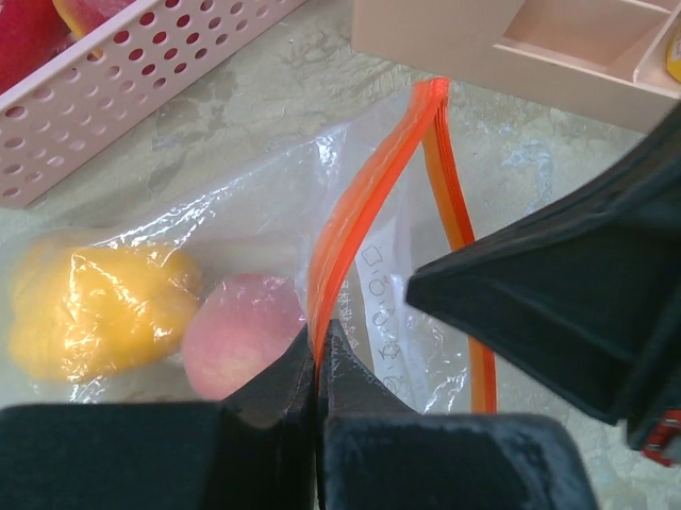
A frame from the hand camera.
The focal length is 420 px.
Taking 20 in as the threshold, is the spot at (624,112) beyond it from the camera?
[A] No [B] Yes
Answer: [A] No
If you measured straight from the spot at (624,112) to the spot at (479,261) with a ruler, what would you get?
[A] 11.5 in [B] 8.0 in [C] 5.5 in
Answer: [B] 8.0 in
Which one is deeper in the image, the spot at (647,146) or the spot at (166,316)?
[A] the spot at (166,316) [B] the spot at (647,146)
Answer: [A] the spot at (166,316)
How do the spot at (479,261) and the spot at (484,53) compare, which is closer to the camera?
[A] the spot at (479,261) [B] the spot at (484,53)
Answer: [A] the spot at (479,261)
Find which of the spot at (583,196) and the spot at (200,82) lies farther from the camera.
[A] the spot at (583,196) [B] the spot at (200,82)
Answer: [B] the spot at (200,82)
